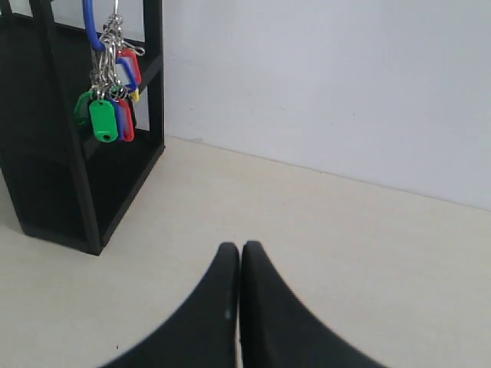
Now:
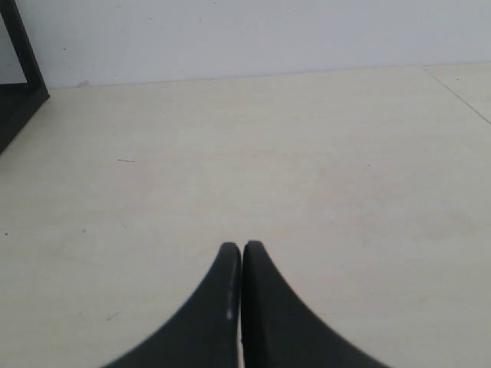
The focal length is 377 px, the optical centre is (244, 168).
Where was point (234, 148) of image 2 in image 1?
[334, 293]
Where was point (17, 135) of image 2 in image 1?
[133, 198]
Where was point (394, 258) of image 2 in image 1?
out of view
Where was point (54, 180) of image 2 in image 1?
[164, 281]
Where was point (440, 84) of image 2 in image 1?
out of view
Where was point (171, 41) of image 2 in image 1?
[295, 130]
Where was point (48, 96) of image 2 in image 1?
[164, 147]
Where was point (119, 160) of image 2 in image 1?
hidden
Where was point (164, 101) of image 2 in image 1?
[271, 191]
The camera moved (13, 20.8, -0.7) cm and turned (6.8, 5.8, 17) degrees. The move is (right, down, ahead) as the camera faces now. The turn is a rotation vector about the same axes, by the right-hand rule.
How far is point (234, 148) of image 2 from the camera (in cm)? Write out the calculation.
Match in image 1: (334, 293)
Lens distortion: small
Corrected for the turn = (334, 293) rotated by (-6.8, -5.8, -17) degrees = (338, 313)
Parallax in y = 313 - 148 = 165 px
Pixels from centre = 313 - 168 = 145 px
Depth = (focal length * move down - pixels from centre * move ahead) / parallax = (377 * 20.8 - 145 * (-0.7)) / 165 = (7841.6 - (-101.5)) / 165 = 7943.1 / 165 = 48.1 cm
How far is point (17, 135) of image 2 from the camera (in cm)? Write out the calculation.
Match in image 1: (133, 198)
Lens distortion: small
Corrected for the turn = (133, 198) rotated by (-6.8, -5.8, -17) degrees = (109, 284)
Parallax in y = 284 - 135 = 149 px
Pixels from centre = 284 - 168 = 116 px
Depth = (focal length * move down - pixels from centre * move ahead) / parallax = (377 * 20.8 - 116 * (-0.7)) / 149 = (7841.6 - (-81.2)) / 149 = 7922.8 / 149 = 53.2 cm
